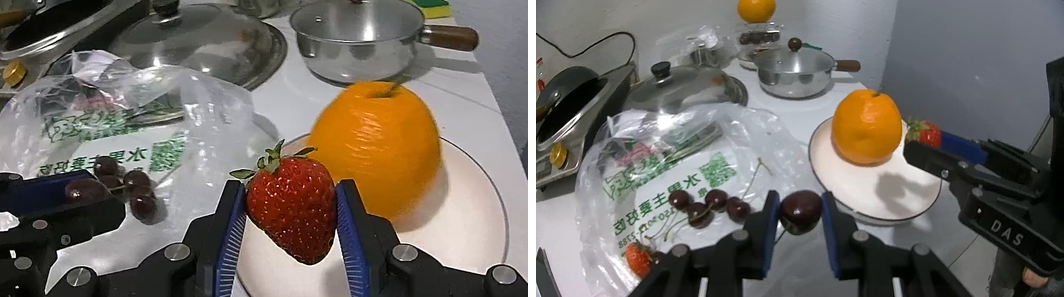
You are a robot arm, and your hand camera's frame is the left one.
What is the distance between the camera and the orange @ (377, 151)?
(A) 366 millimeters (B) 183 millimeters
(B)
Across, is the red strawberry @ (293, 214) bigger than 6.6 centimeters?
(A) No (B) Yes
(A)
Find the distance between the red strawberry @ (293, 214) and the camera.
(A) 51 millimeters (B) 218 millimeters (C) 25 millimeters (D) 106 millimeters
(D)
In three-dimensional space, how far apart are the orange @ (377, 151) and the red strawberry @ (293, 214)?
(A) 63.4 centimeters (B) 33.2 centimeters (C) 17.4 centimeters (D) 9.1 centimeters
(D)
